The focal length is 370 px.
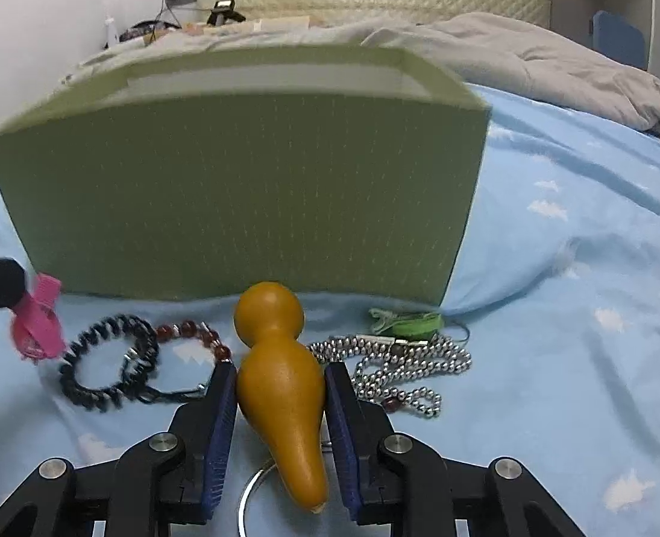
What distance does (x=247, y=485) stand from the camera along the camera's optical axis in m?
0.11

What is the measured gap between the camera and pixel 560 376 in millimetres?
149

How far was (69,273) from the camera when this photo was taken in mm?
172

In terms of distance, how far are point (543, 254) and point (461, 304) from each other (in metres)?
0.08

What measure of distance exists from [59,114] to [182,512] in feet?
0.52

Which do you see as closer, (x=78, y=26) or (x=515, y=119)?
(x=515, y=119)

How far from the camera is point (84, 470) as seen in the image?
0.06 metres

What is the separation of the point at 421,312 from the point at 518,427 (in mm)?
73

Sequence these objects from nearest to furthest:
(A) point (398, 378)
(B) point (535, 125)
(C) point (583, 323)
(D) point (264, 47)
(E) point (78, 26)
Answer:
1. (A) point (398, 378)
2. (C) point (583, 323)
3. (D) point (264, 47)
4. (B) point (535, 125)
5. (E) point (78, 26)

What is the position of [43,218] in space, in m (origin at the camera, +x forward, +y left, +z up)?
(0.148, 0.146, 0.028)

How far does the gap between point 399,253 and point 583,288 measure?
0.14 metres

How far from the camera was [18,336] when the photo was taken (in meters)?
0.10

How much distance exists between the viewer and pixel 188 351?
156mm

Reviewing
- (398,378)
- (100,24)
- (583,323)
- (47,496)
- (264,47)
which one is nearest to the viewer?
(47,496)

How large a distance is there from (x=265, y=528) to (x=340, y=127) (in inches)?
5.54

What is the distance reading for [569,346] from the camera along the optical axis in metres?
0.16

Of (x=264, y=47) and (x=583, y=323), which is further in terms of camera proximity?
(x=264, y=47)

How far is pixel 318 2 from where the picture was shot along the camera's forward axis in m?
1.37

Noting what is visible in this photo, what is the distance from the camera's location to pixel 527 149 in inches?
14.03

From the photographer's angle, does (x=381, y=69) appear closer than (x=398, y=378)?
No

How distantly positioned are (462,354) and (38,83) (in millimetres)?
1526

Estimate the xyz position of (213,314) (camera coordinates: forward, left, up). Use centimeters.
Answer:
(17.0, 5.6, -2.2)

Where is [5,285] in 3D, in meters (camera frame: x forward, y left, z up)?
(0.094, 0.114, -0.005)
